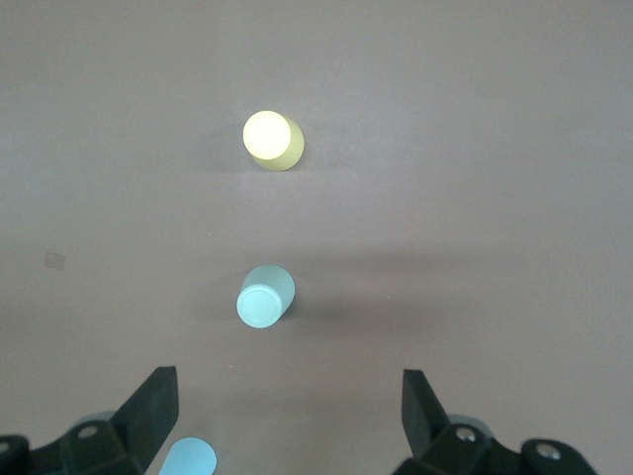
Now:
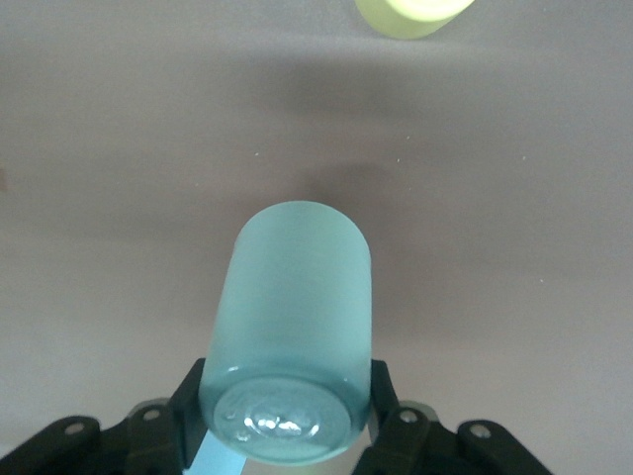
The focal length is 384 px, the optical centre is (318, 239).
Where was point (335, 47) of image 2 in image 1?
[245, 178]
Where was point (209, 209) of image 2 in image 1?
[182, 270]
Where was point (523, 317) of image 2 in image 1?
[385, 325]
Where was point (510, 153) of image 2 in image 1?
[344, 221]
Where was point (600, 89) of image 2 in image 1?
[377, 185]
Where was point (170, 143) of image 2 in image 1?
[162, 233]
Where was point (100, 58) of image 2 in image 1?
[129, 192]
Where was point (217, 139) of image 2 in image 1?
[187, 228]
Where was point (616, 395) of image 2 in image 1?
[470, 384]
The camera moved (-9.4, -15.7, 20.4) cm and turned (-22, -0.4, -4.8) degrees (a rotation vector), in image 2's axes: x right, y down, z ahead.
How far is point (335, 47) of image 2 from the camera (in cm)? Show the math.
In image 1: (245, 178)
Lens distortion: small
Corrected for the turn = (245, 178) rotated by (22, 0.4, 4.8) degrees = (250, 1)
Disparity in x = 250 - 335 = -85 px
Pixels from centre = 250 - 318 = -68 px
Depth = (focal length * move right - pixels from centre * move ahead) / disparity = (384 * (-9.4) - (-68) * 20.4) / (-85) = (-3609.6 - (-1387.2)) / (-85) = -2222.4 / (-85) = 26.1 cm
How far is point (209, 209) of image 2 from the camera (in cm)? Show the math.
In image 1: (182, 270)
Lens distortion: small
Corrected for the turn = (182, 270) rotated by (22, 0.4, 4.8) degrees = (182, 107)
Disparity in y = 107 - 209 = -102 px
Pixels from centre = 107 - 239 = -132 px
Depth = (focal length * move down - pixels from centre * move ahead) / disparity = (384 * (-15.7) - (-132) * 20.4) / (-102) = (-6028.8 - (-2692.8)) / (-102) = -3336 / (-102) = 32.7 cm
